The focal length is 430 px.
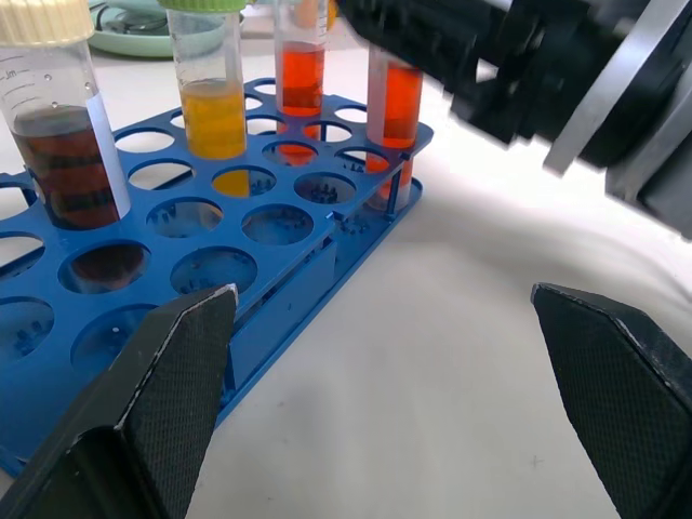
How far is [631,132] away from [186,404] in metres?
0.17

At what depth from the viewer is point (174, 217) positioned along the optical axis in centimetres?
17.6

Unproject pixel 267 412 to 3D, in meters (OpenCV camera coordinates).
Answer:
(-0.028, 0.054, 0.153)

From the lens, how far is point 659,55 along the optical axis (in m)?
0.14

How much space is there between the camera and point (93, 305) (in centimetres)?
12.7

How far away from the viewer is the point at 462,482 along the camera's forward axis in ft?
0.45

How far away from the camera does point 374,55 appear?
0.667ft

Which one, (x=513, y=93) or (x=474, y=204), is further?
(x=474, y=204)

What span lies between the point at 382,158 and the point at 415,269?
61 mm

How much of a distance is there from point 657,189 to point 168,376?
16.9 centimetres

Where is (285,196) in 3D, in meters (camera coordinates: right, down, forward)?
(-0.026, -0.028, 0.184)

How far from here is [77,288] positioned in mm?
148

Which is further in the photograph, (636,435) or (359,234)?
(359,234)

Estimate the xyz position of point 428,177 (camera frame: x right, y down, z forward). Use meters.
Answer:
(0.057, -0.058, 0.293)

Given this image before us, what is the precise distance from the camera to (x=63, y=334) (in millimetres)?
118

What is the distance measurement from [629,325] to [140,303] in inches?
4.91

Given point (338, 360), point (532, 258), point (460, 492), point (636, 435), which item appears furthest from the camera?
point (532, 258)

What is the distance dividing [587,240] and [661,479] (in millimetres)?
217

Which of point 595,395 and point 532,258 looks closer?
point 595,395

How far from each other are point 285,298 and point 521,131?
0.12 m

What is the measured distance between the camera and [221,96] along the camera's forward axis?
0.615 feet

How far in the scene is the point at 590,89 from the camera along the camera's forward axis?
0.461ft

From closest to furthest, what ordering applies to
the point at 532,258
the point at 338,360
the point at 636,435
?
the point at 636,435 < the point at 338,360 < the point at 532,258
